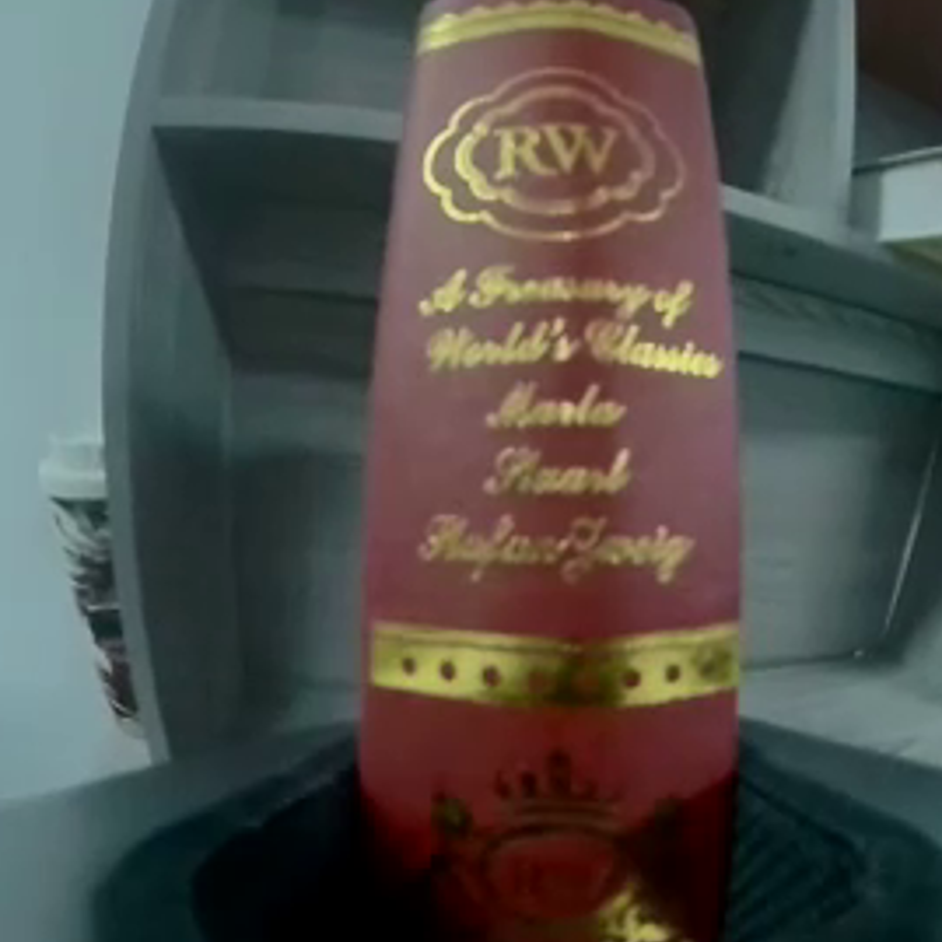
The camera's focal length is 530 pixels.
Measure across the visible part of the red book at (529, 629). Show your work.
True span ≈ 5.0 cm
Endpoints: (367, 626), (738, 633)
Apparent span = √((738 - 367)² + (633 - 626)²) = 371 px
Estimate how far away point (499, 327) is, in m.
0.066
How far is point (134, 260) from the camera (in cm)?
16.1
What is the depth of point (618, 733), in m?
0.061
